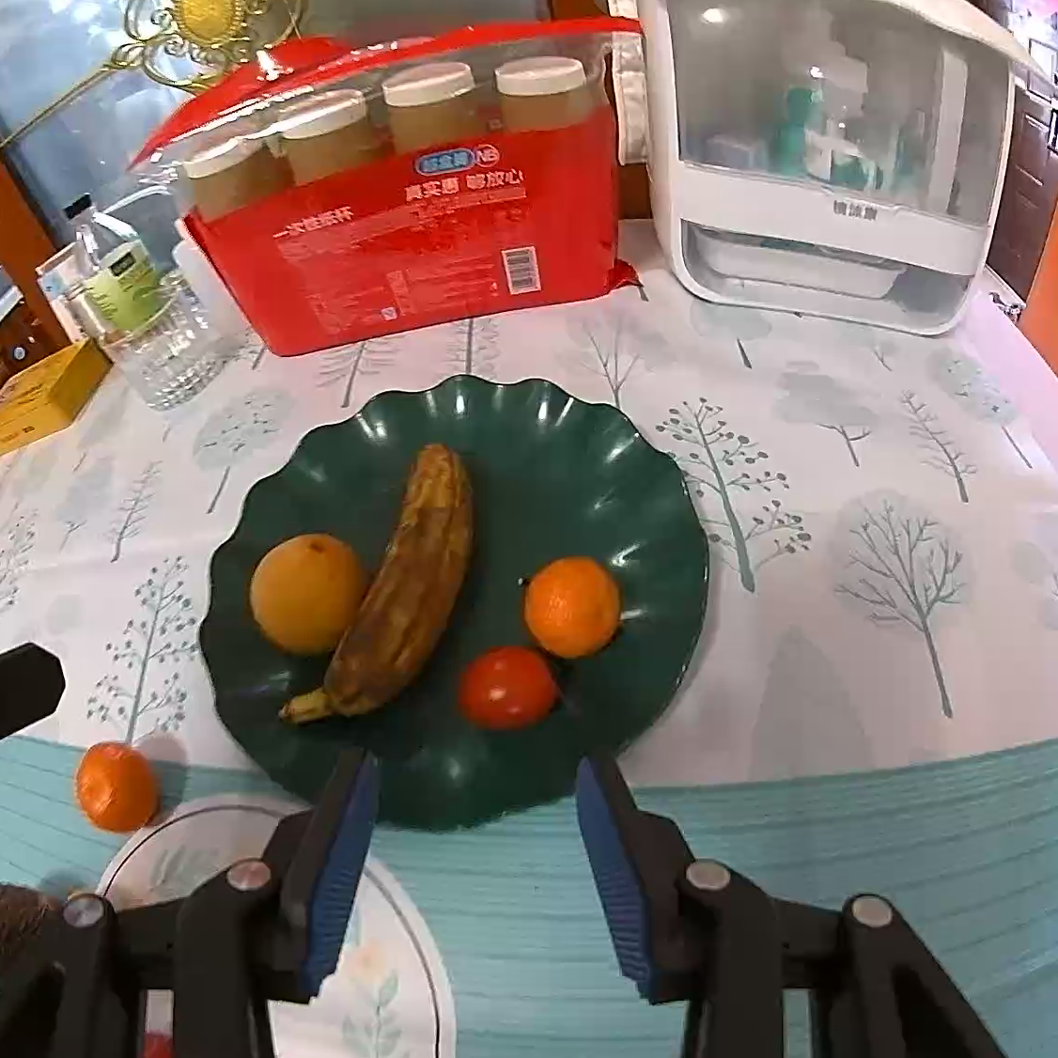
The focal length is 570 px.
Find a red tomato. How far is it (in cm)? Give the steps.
Pixel: (507, 686)
Edge pixels: (458, 688), (559, 688)
Size in the image = 559 - 458 = 101 px
Physical size: about 3.9 cm
Depth = focal length * physical size / size in the image = 570 * 3.9 / 101 = 22.0 cm
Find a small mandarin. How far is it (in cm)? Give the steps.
Pixel: (573, 606)
Edge pixels: (572, 556), (572, 659)
Size in the image = 659 - 556 = 103 px
Physical size: about 4.0 cm
Depth = focal length * physical size / size in the image = 570 * 4.0 / 103 = 22.1 cm
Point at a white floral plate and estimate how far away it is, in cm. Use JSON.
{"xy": [399, 985], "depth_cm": 19.5}
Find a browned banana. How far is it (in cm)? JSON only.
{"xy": [413, 576], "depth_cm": 23.5}
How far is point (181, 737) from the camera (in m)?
0.268
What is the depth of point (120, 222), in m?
0.390
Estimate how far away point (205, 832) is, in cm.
24.0
